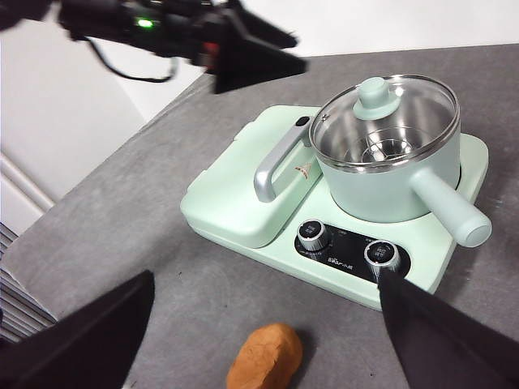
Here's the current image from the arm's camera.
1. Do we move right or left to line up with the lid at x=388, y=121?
right
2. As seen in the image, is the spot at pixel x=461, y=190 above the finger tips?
yes
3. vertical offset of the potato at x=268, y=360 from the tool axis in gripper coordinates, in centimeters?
down 21.3 cm
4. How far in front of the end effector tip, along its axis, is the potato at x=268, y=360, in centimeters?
approx. 17.4 cm
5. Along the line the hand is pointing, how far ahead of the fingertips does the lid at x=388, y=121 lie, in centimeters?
approx. 28.3 cm
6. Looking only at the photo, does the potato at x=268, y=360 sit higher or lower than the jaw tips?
lower
